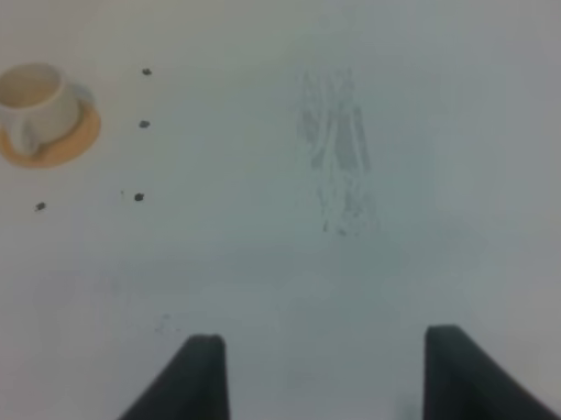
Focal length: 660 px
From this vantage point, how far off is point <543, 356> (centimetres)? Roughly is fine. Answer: Close to 37 cm.
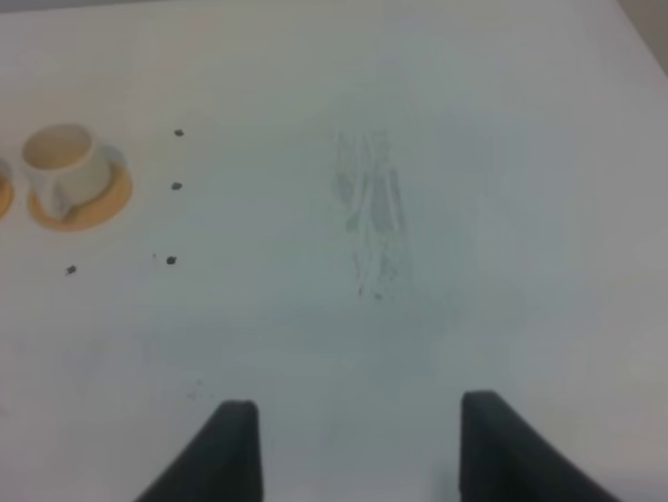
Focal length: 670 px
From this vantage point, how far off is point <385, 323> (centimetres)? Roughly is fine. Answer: Close to 42 cm.
